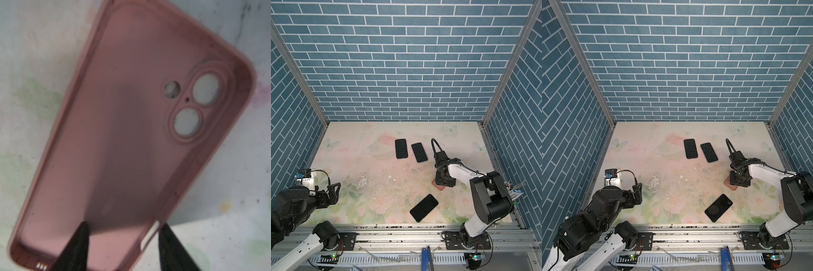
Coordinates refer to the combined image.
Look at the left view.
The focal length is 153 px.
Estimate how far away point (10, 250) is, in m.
0.098
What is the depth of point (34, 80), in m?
0.075
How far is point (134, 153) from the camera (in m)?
0.084
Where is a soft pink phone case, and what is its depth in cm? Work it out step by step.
Pixel: (123, 117)
Edges: (57, 119), (199, 174)
Size in pixels = √((199 - 57)² + (174 - 119)²) = 152 px
Physical size ≈ 8.1 cm
Depth = focal length · physical size / size in pixels = 153 · 8.1 / 152 = 8.2 cm
